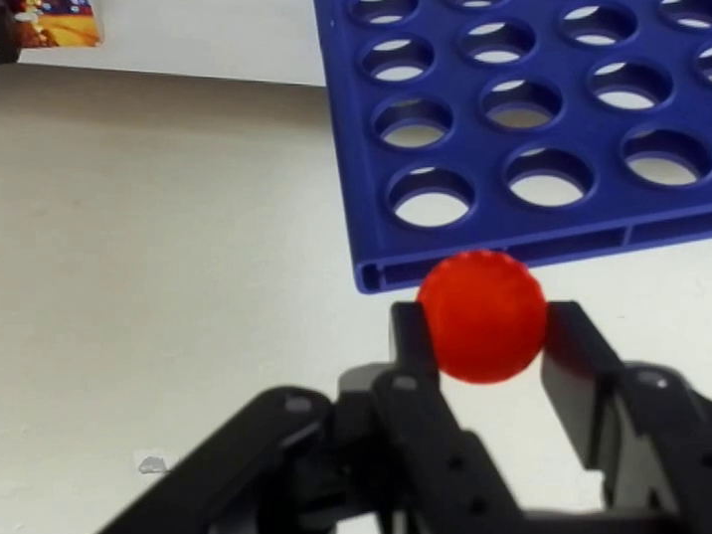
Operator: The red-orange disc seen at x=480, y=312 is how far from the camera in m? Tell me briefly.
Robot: 0.166 m, roughly.
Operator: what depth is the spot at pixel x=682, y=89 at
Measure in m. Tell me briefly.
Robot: 0.223 m, roughly.
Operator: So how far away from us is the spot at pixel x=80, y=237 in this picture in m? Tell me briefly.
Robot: Around 0.404 m.
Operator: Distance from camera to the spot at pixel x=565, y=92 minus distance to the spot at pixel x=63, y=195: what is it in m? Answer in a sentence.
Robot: My estimate is -0.188 m.
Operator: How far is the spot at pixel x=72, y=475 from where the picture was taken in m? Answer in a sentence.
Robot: It's roughly 0.338 m from the lens.
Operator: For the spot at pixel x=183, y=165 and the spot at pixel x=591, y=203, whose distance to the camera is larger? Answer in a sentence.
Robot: That would be the spot at pixel x=183, y=165.
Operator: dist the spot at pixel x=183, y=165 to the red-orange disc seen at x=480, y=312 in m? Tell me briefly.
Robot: Around 0.312 m, point to point.
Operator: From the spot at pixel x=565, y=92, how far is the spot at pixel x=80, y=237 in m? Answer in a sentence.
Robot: It comes to 0.283 m.
